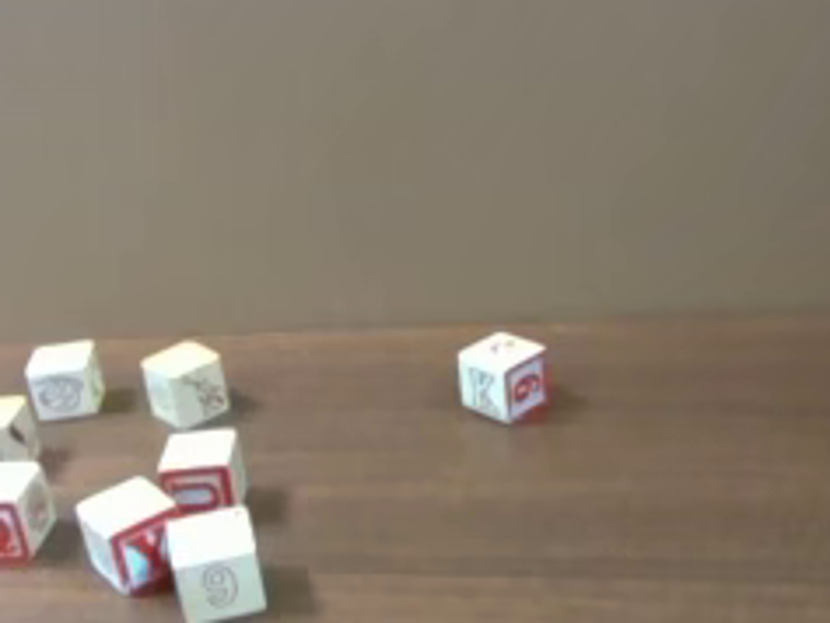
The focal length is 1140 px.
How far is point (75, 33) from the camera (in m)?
0.60
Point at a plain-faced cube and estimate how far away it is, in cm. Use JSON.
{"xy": [127, 516], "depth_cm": 43.7}
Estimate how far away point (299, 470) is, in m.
0.52
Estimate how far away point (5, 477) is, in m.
0.47
